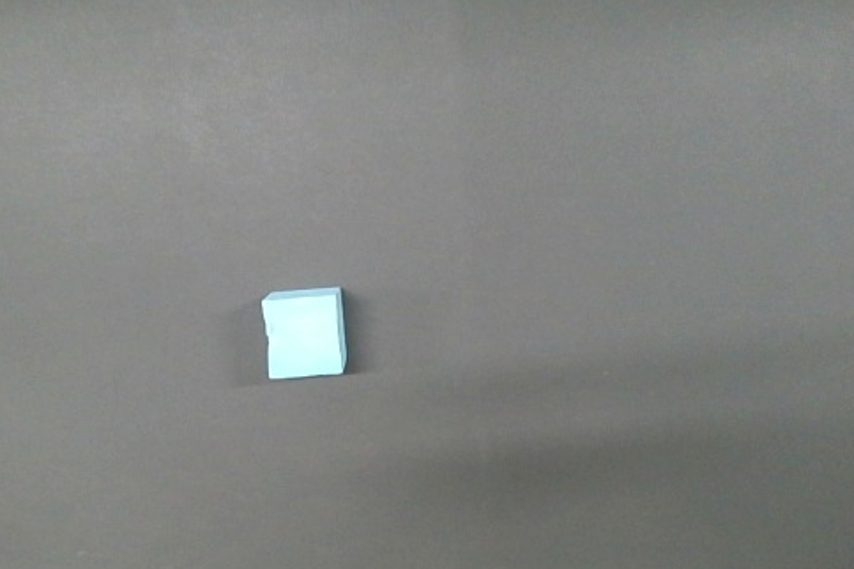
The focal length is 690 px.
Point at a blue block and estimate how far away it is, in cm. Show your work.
Location: (303, 320)
Opposite edges: (268, 336), (344, 330)
Size in pixels = sqrt((344 - 268)^2 + (336 - 330)^2) = 76 px
Actual size ≈ 5.9 cm
Distance = focal length * actual size / size in pixels = 690 * 5.9 / 76 = 53.6 cm
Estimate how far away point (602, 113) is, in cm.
54.5
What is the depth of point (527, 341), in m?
0.588
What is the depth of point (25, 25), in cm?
53.5
